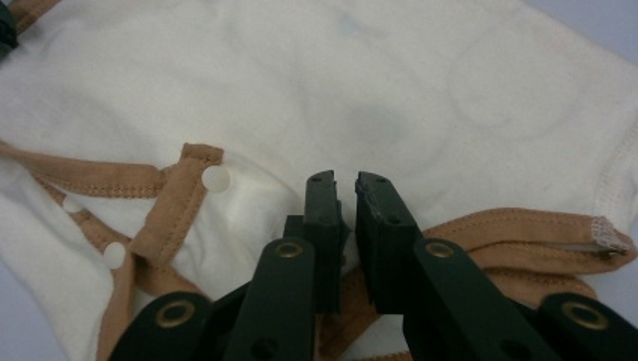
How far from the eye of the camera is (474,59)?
14.5 centimetres

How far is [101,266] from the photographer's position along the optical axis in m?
0.111

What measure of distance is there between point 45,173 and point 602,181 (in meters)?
0.201

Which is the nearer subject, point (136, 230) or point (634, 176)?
point (136, 230)

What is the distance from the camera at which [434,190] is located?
0.123 m

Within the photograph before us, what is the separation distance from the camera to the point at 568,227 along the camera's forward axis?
110mm

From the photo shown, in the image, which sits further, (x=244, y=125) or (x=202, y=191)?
(x=244, y=125)

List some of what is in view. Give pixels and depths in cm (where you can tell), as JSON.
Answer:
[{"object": "brown band", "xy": [512, 226]}, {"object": "cloth", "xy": [361, 68], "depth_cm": 14.4}]

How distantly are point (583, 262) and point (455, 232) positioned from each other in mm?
41

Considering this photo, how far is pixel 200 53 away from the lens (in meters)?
0.150

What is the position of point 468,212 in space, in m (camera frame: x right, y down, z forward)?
(0.055, 0.012, 0.119)

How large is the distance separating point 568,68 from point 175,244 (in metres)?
0.171

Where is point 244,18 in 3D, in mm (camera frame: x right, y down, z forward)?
(-36, -78, 156)

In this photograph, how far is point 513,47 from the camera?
14.7cm

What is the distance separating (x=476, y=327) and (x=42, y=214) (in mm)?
144

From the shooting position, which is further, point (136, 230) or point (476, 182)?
point (476, 182)

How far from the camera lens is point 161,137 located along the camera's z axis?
13.1cm

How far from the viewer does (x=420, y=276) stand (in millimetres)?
65
